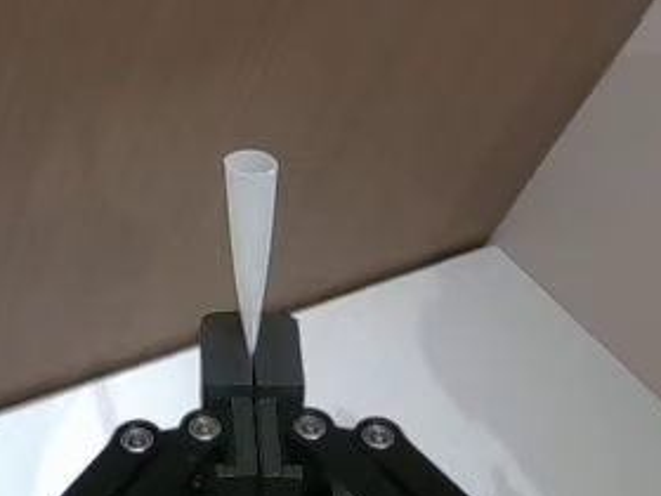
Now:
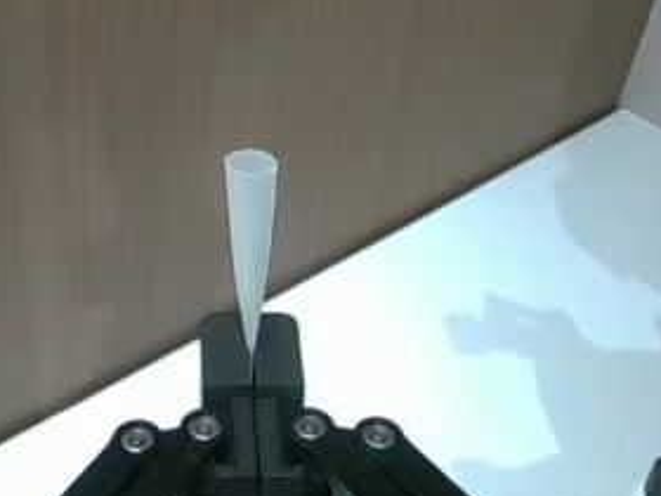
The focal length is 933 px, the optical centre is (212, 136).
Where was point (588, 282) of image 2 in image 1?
[439, 415]
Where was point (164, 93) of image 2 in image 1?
[96, 125]
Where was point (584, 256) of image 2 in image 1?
[438, 387]
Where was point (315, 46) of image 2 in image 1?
[258, 114]
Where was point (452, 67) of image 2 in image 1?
[369, 168]
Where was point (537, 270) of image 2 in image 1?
[392, 392]
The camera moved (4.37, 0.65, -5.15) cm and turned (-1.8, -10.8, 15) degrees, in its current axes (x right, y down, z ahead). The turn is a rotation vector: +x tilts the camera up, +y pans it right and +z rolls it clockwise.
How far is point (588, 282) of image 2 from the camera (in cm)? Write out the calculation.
In image 1: (439, 415)
Lens distortion: small
With the camera's turn undone = (439, 415) rotated by (1.8, 10.8, -15) degrees = (699, 307)
Parallax in x = 699 - 588 = 111 px
Pixels from centre = 699 - 212 = 487 px
Depth = (focal length × move right - pixels from centre × move ahead) / parallax = (933 × 4.37 - 487 × (-5.15)) / 111 = (4077.21 - (-2508.05)) / 111 = 6585.26 / 111 = 59.3 cm
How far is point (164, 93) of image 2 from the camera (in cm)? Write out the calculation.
In image 1: (96, 125)
Lens distortion: small
With the camera's turn undone = (96, 125) rotated by (1.8, 10.8, -15) degrees = (268, 103)
Parallax in x = 268 - 164 = 104 px
Pixels from centre = 268 - 212 = 56 px
Depth = (focal length × move right - pixels from centre × move ahead) / parallax = (933 × 4.37 - 56 × (-5.15)) / 104 = (4077.21 - (-288.4)) / 104 = 4365.61 / 104 = 42.0 cm
